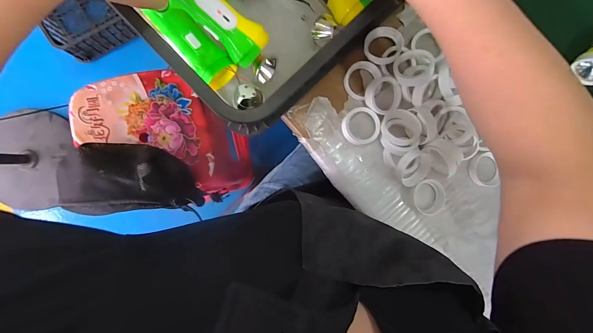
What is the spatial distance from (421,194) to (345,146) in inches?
5.57

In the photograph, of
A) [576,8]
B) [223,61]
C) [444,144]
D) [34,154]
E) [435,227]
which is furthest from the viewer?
[34,154]

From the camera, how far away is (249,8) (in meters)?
0.391

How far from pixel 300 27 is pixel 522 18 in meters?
0.262

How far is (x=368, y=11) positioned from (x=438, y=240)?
338 millimetres

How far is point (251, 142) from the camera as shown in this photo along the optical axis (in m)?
1.085

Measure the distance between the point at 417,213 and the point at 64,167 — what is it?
0.632 m

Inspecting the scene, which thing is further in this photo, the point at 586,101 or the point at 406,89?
the point at 406,89

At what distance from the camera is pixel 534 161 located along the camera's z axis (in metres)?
0.226

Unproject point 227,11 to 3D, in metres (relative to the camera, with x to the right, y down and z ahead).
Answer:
(-0.073, -0.163, 0.299)

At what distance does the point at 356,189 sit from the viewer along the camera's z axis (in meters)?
0.424

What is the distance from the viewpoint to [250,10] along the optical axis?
0.392 meters

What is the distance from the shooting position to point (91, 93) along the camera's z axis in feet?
1.899

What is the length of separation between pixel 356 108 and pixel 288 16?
16.0 cm

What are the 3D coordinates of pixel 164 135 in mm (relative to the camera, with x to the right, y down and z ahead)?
(-282, -67, 610)

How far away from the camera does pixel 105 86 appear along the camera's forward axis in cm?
58.5

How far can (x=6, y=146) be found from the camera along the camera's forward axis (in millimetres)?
987

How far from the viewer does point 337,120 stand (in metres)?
0.414

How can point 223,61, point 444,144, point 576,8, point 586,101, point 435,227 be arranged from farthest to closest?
point 576,8
point 435,227
point 444,144
point 223,61
point 586,101

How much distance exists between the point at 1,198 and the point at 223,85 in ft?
3.481

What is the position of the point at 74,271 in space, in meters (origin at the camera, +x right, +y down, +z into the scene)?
(-0.131, 0.062, 0.168)

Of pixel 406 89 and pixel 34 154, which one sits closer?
pixel 406 89
